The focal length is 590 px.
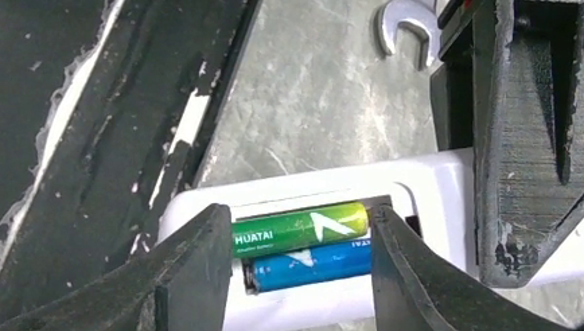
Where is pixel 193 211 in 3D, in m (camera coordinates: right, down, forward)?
(-0.028, 0.013, 0.166)

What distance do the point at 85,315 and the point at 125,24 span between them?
0.824 feet

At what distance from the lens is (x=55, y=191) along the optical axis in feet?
0.907

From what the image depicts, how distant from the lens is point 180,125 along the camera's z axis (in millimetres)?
309

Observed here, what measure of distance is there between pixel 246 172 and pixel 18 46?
0.419 feet

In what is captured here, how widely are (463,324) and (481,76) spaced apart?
0.105 metres

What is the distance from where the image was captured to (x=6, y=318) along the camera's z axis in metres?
0.258

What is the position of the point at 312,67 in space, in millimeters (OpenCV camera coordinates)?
(13, -58, 348)

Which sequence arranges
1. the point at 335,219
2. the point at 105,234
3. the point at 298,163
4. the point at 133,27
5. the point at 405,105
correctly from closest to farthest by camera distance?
1. the point at 335,219
2. the point at 105,234
3. the point at 133,27
4. the point at 298,163
5. the point at 405,105

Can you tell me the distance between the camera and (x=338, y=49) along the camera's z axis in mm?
358

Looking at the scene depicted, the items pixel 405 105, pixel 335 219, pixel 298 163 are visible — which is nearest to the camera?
pixel 335 219

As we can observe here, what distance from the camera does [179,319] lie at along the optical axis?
0.312ft

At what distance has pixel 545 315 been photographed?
0.378 metres

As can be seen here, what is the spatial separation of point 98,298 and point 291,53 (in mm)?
272

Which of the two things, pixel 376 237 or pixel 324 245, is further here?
pixel 324 245

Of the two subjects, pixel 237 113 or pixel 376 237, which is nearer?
pixel 376 237

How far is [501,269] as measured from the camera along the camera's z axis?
0.156m

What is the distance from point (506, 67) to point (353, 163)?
19.4 centimetres

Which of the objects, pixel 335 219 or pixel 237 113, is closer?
pixel 335 219

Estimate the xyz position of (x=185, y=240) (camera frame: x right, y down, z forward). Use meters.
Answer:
(-0.021, 0.015, 0.116)

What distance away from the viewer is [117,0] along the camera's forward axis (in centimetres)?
30.6

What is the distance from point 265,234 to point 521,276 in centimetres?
7.0

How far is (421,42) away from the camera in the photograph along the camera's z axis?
0.384m
